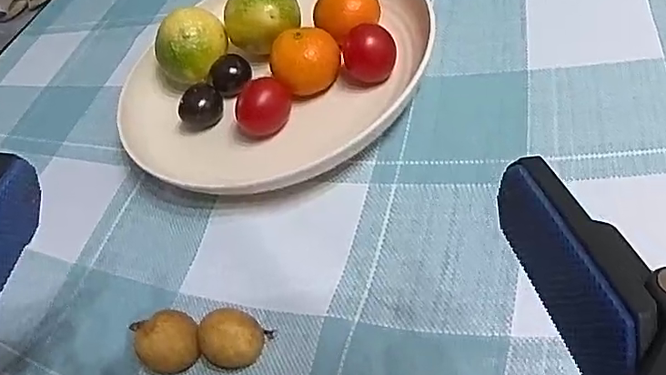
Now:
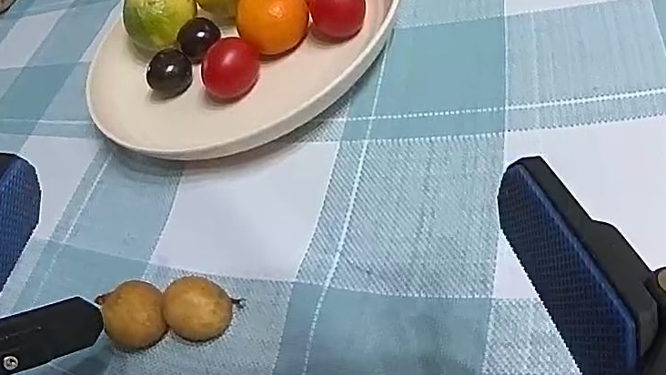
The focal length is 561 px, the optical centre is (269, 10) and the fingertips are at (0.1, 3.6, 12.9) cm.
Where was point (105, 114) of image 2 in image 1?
[135, 143]
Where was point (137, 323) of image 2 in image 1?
[173, 351]
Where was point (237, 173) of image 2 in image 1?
[268, 209]
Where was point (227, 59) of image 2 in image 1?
[261, 98]
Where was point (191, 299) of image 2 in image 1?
[227, 329]
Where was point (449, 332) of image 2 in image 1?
[469, 365]
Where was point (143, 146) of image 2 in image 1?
[175, 178]
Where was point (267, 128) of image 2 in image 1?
[300, 170]
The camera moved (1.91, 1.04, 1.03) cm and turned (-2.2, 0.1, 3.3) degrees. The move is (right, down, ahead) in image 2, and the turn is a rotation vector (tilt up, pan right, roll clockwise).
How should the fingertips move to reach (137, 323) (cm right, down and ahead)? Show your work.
Same point in image 1: (173, 351)
Lens distortion: too large to triangulate
Depth: about 18.7 cm
Right of the camera: about -5.1 cm
Down from the camera: about 12.0 cm
From the fingertips = (right, down, depth) - fingertips = (-5.1, 12.0, 18.7) - (0.1, 3.6, 12.9) = (-5.2, 8.4, 5.8) cm
Would the fingertips close on that exact spot? no
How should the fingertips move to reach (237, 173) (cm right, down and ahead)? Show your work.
Same point in image 1: (268, 209)
Lens distortion: small
Corrected for the turn = (268, 209) rotated by (2.2, -0.1, -3.3) degrees = (278, 185)
Shift in x = 278 - 237 = 41 px
Pixels from centre = 278 - 269 = 9 px
Depth = (focal length * move right - pixels from centre * move ahead) / shift = (561 * 1.91 - 9 * 1.03) / 41 = (1071.51 - 9.27) / 41 = 1062.24 / 41 = 25.9 cm
Right of the camera: about -1.5 cm
Down from the camera: about 7.7 cm
From the fingertips = (right, down, depth) - fingertips = (-1.5, 7.7, 25.9) - (0.1, 3.6, 12.9) = (-1.6, 4.1, 13.0) cm
Would the fingertips close on that exact spot? no
